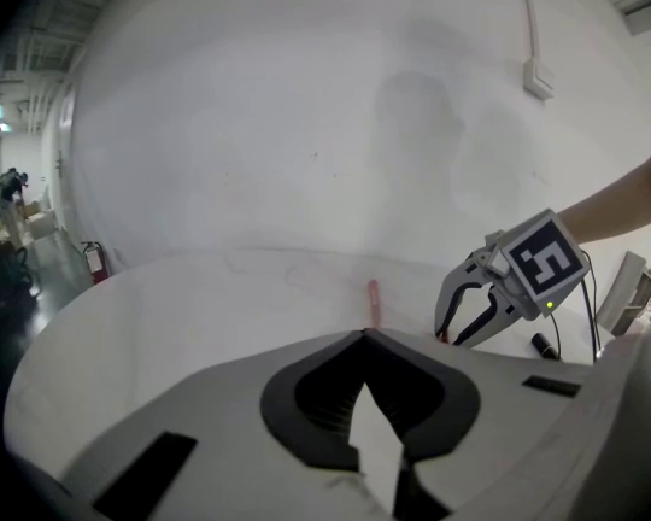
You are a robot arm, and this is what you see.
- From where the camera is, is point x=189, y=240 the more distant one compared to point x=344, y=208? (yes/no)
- Yes.
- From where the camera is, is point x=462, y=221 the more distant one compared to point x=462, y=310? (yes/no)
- Yes.
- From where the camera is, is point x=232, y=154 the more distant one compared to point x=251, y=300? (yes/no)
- Yes.
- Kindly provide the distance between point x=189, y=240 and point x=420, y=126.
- 669 mm.
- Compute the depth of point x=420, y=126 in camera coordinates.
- 290 mm.
